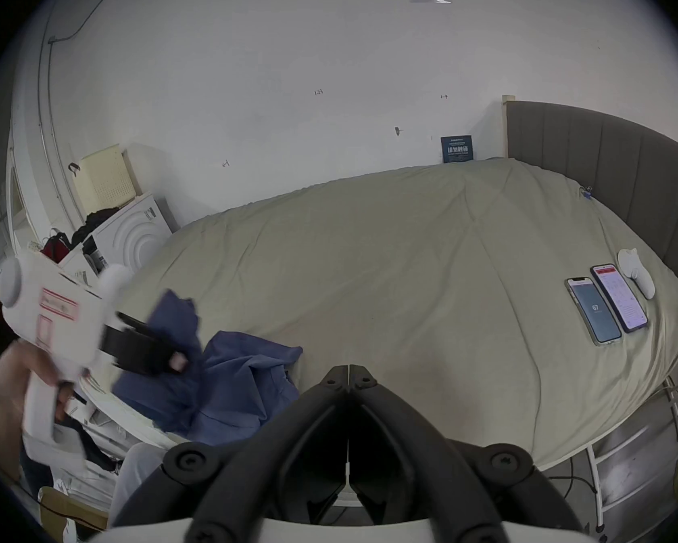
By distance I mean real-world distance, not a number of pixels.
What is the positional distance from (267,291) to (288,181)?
925mm

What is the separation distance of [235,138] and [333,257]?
107.8 cm

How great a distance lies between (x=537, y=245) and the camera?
0.362 m

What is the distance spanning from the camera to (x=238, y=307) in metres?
0.464

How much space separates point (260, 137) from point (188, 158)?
53.6 cm

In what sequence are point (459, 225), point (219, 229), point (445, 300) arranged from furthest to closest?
point (219, 229)
point (459, 225)
point (445, 300)

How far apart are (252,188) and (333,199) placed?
68.2 cm

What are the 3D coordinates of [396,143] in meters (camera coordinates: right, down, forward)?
(0.288, -0.658, 1.030)

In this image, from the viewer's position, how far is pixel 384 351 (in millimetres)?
303

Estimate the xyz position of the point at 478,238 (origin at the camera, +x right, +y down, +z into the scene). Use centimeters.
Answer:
(30.2, -7.2, 43.1)

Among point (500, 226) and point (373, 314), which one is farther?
point (500, 226)

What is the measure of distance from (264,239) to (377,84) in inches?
36.18

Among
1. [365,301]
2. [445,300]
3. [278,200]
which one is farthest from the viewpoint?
[278,200]

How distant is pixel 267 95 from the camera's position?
920 mm

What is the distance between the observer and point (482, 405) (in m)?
0.203

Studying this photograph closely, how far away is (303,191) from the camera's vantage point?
105.9 centimetres

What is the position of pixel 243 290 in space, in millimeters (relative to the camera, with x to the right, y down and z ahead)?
(-226, 43, 508)

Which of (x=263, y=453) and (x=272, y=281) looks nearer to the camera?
(x=263, y=453)

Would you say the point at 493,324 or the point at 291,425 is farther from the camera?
the point at 493,324

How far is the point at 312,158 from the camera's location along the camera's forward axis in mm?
1125

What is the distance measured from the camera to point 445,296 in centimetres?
34.5

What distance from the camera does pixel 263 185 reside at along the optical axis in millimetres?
1240

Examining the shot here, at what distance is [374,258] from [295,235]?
285 mm
